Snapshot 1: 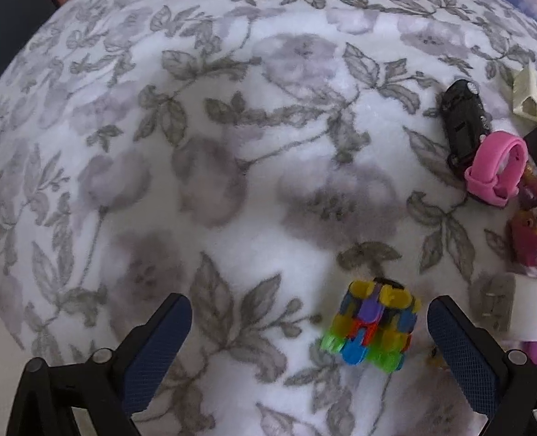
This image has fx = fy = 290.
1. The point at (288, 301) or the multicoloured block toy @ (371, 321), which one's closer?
The multicoloured block toy @ (371, 321) is closest.
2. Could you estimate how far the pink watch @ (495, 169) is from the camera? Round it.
Roughly 11 cm.
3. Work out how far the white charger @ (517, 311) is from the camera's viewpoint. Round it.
About 11 cm.
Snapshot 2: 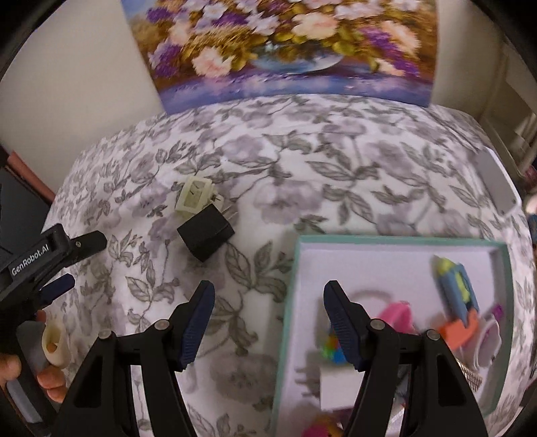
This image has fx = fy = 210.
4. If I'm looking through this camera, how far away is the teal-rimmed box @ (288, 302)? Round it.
Roughly 16 cm from the viewpoint.
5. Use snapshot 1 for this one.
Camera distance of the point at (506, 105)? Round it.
17 cm.
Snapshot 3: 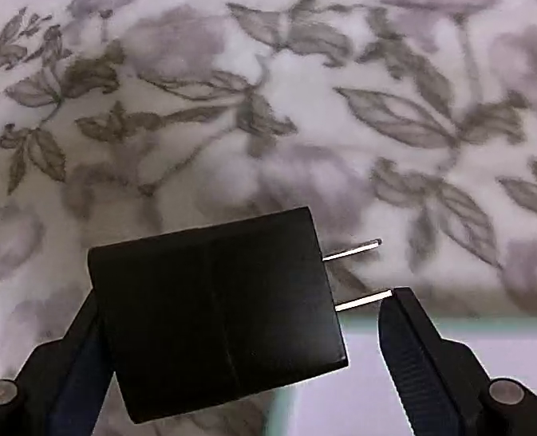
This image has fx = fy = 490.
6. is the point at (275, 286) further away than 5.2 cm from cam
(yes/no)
Yes
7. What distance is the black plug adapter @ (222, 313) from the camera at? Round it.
11 cm from the camera.
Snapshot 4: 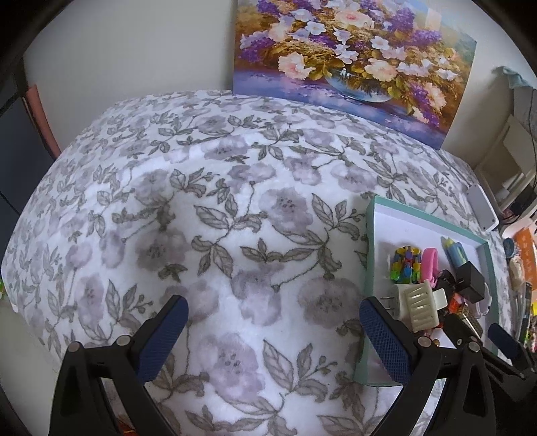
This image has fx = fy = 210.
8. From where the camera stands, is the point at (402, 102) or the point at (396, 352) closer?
The closer one is the point at (396, 352).
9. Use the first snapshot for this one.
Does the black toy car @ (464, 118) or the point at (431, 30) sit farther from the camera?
I think the point at (431, 30).
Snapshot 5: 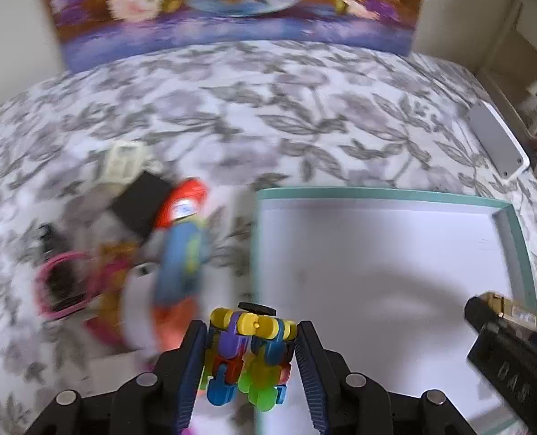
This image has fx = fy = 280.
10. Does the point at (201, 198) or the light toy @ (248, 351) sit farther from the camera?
The point at (201, 198) is the farther one.
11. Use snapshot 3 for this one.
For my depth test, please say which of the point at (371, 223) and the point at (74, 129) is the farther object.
The point at (74, 129) is further.
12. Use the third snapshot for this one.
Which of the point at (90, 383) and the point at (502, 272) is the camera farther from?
My answer is the point at (502, 272).
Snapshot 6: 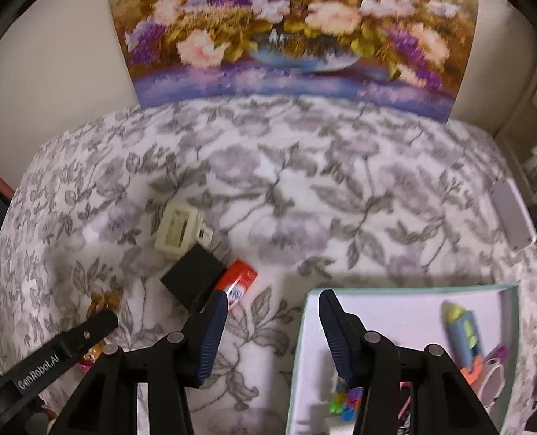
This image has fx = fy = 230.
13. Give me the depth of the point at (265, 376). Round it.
It's roughly 16 cm from the lens.
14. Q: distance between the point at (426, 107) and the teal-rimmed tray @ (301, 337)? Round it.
My estimate is 41 cm.
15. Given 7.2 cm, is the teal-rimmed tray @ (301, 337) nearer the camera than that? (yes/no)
No
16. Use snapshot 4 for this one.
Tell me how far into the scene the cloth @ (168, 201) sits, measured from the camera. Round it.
26 cm from the camera.
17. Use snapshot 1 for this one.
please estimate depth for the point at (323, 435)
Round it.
The depth is 12 cm.
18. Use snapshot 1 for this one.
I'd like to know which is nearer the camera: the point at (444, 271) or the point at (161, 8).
I'd say the point at (444, 271).
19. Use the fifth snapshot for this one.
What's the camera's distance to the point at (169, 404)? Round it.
Somewhere near 6 cm.
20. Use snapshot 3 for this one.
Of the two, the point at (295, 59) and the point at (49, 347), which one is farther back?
It's the point at (295, 59).
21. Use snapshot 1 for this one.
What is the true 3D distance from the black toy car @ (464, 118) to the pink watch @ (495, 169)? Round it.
~5 cm
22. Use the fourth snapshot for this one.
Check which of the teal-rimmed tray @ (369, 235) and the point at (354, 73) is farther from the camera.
I'd go with the point at (354, 73).
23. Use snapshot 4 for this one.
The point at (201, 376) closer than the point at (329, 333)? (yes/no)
Yes
